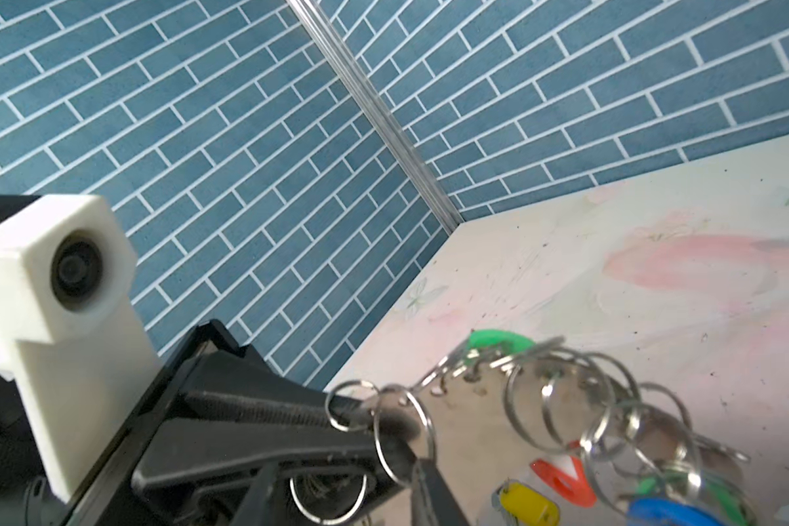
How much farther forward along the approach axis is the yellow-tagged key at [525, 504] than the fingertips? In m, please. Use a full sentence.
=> Ignoring sideways offset, the yellow-tagged key at [525, 504] is ahead of the fingertips along the gripper's pointing direction by 0.145 m.
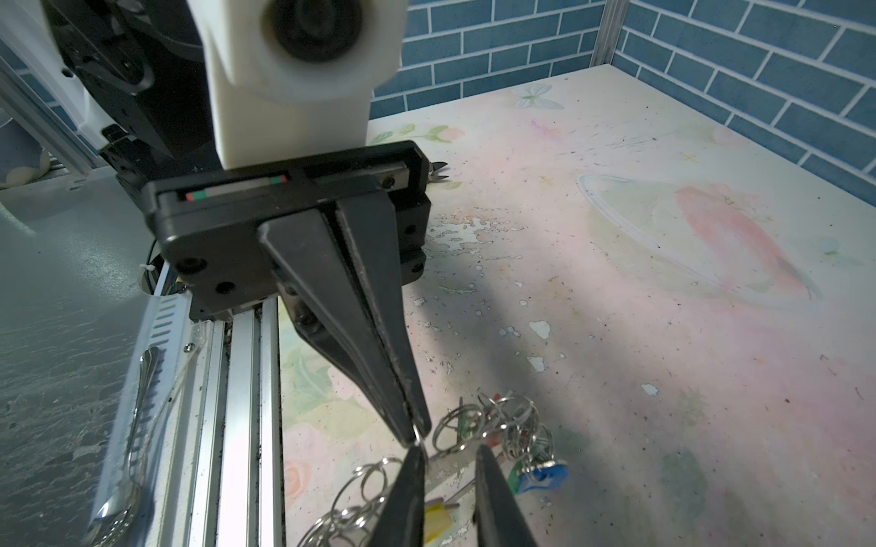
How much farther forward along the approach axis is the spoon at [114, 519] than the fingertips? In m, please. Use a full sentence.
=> Ignoring sideways offset, the spoon at [114, 519] is ahead of the fingertips along the gripper's pointing direction by 0.063 m.
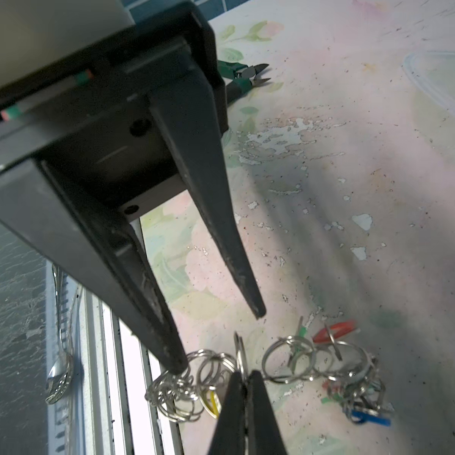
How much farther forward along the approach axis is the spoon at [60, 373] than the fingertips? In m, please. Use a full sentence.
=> Ignoring sideways offset, the spoon at [60, 373] is ahead of the fingertips along the gripper's pointing direction by 0.119 m.
